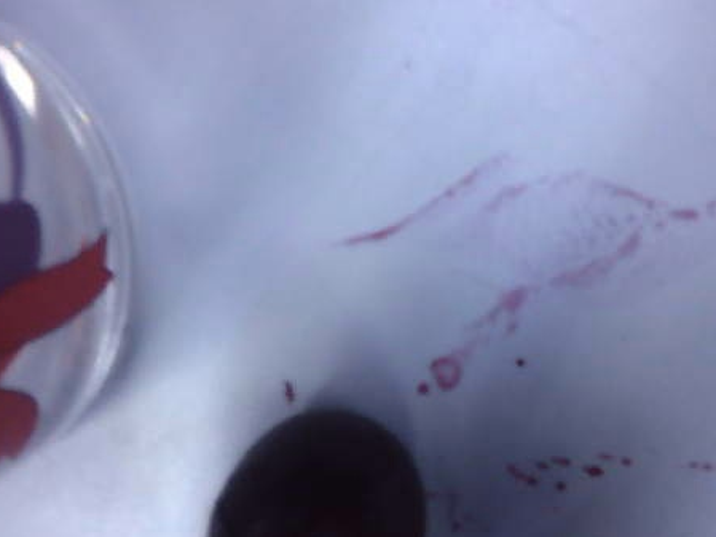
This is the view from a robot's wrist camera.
Depth-wise, the cherry @ column 319, row 529 or the surface at column 93, row 518: which comes first? Format: JSON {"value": "cherry @ column 319, row 529"}
Please report the distance between the lens and the table @ column 547, row 239. Answer in mm. A rough figure will do. Format: JSON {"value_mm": 95}
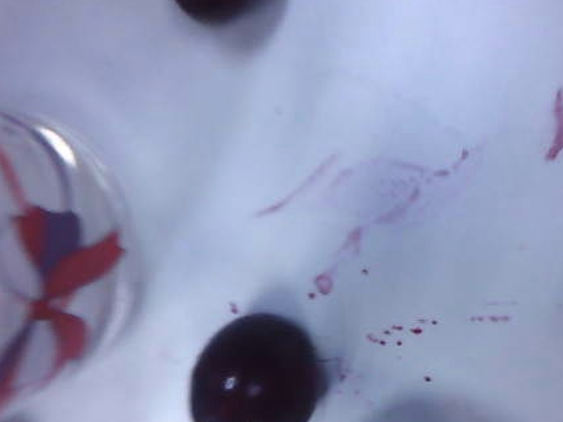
Please report the distance between the lens and the table @ column 538, row 241. Answer in mm. A rough figure will do. Format: JSON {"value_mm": 126}
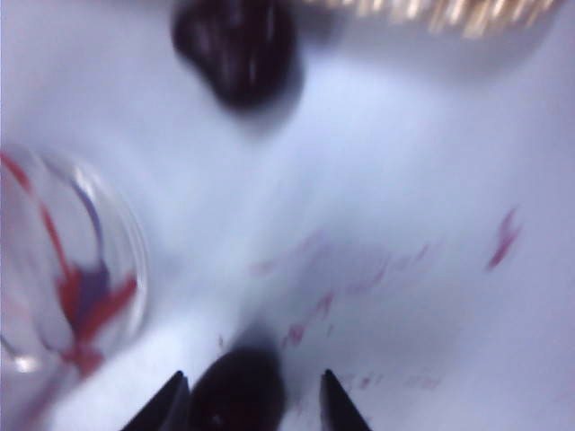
Please report the distance between the lens and the surface at column 201, row 238. Answer in mm. A rough figure will do. Format: JSON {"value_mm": 122}
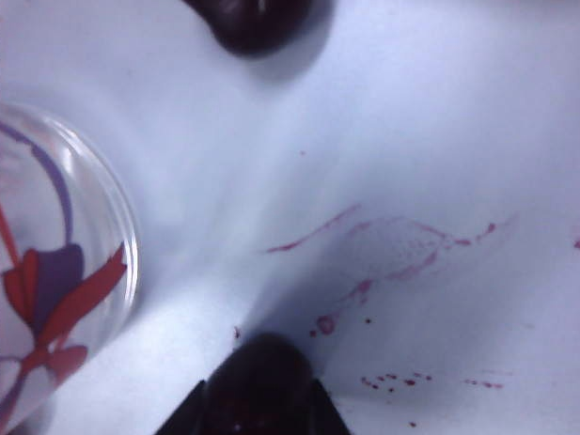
Please report the distance between the lens and the surface at column 517, row 100. Answer in mm. A rough figure will do. Format: JSON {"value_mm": 86}
